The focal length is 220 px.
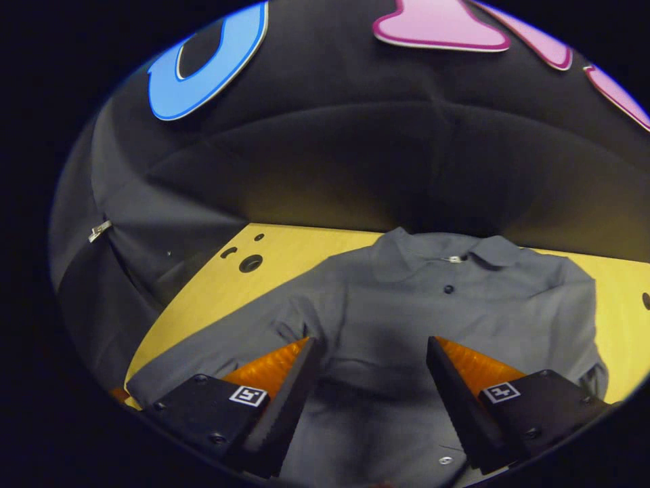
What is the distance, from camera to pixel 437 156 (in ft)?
0.67

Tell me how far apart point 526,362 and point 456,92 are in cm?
31.7

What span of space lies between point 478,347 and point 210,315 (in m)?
0.44

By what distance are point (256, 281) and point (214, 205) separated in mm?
211

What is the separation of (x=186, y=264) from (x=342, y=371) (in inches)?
22.68

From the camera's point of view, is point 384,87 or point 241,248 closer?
point 384,87

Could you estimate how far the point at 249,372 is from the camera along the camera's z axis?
9.6 cm

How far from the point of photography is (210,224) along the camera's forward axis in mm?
481

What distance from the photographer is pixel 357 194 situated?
0.31 metres

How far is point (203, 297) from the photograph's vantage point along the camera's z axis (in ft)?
1.39

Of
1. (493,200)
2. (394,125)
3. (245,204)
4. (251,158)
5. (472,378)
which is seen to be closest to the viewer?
(472,378)

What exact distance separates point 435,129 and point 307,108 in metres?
0.14

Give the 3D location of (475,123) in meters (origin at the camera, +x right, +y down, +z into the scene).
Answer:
(0.140, -0.142, 0.146)

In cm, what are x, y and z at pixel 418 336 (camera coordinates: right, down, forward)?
(9.5, 11.4, 19.8)

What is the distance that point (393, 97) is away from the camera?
161mm

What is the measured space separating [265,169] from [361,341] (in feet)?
1.02

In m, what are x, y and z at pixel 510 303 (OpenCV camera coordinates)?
(0.222, 0.084, 0.184)

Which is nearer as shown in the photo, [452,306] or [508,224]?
[452,306]

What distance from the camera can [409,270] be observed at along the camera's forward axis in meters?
0.28

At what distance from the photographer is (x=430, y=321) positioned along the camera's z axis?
205mm

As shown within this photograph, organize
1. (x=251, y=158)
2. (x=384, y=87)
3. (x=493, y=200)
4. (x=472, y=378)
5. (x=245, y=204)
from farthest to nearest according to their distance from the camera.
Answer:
(x=245, y=204) → (x=251, y=158) → (x=493, y=200) → (x=384, y=87) → (x=472, y=378)

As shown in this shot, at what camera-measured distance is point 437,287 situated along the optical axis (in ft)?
0.79

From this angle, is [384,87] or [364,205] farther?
[364,205]
